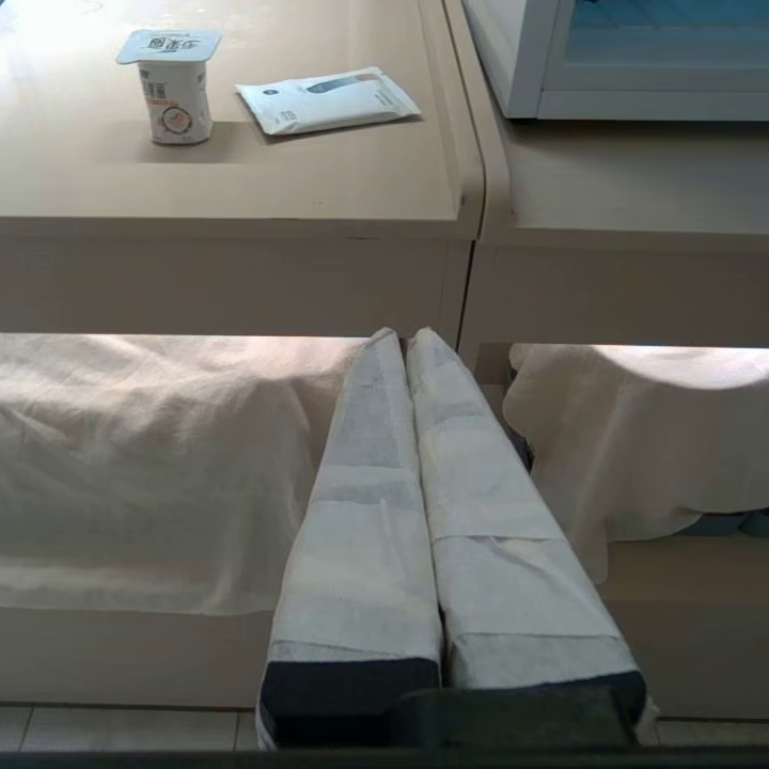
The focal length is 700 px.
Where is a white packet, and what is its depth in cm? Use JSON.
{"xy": [346, 99], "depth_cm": 53.5}
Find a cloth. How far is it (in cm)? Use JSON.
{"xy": [32, 471], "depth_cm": 77.7}
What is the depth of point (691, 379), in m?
0.694
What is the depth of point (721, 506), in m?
0.791
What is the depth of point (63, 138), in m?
0.503
